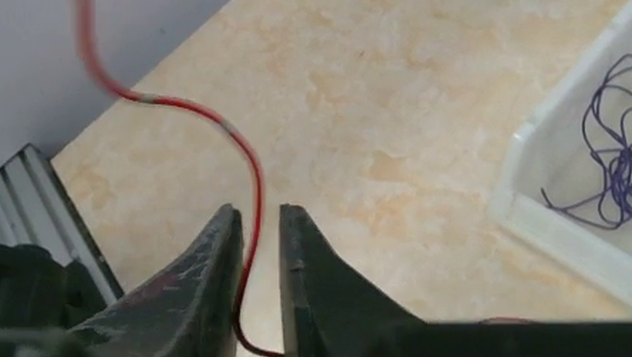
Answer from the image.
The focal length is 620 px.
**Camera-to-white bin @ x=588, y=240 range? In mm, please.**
392

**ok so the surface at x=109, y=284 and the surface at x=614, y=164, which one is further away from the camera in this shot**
surface at x=109, y=284

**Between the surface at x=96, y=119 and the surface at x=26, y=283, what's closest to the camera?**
surface at x=26, y=283

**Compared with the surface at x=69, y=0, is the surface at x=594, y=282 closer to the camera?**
Yes.

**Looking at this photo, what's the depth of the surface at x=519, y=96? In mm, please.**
513

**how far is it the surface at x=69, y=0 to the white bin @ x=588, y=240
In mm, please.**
563

